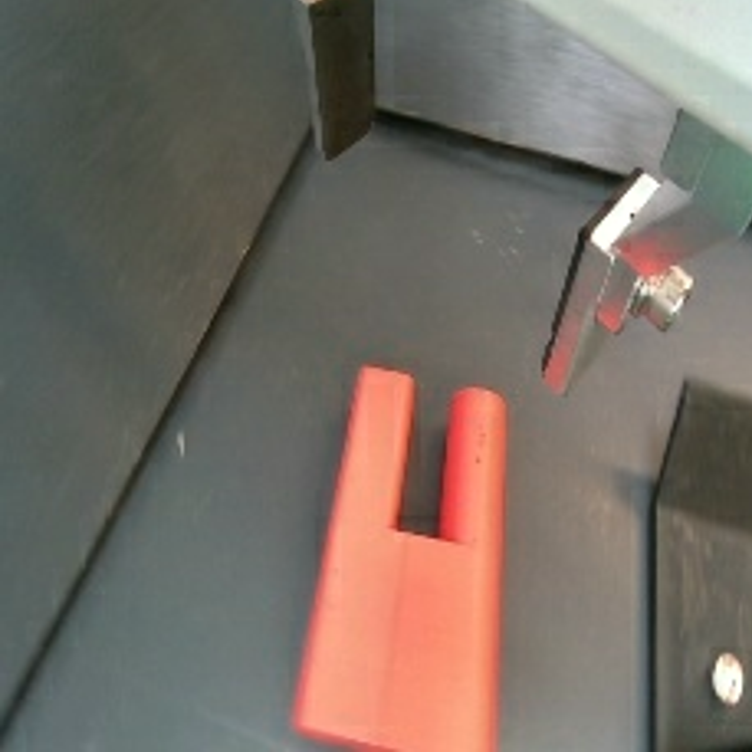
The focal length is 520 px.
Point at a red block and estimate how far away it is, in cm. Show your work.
Location: (402, 655)
Edge pixels: (326, 552), (497, 583)
Apparent size = √((497 − 326)² + (583 − 552)²) = 174 px
Real size ≈ 6.0 cm
Distance from the camera = focal length × real size / apparent size = 520 × 6.0 / 174 = 17.9 cm
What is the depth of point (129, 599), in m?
0.191
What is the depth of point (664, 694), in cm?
17.7
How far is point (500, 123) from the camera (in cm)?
30.3
